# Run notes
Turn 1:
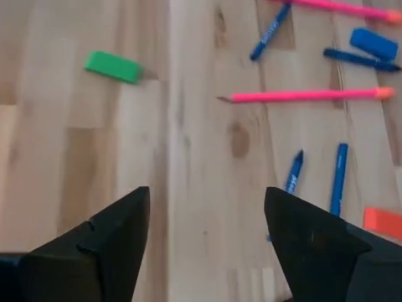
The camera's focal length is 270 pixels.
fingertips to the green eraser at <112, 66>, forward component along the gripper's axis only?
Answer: 16.4 cm ahead.
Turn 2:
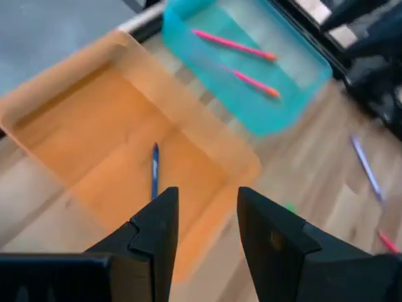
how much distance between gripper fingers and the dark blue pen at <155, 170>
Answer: My estimate: 26.0 cm.
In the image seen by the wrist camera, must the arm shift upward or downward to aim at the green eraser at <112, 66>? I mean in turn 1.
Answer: It's up.
